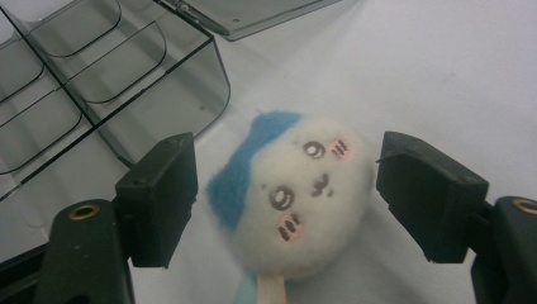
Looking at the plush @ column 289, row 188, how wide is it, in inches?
Approx. 2.0 in.
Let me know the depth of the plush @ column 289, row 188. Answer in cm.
Approx. 9.2 cm.
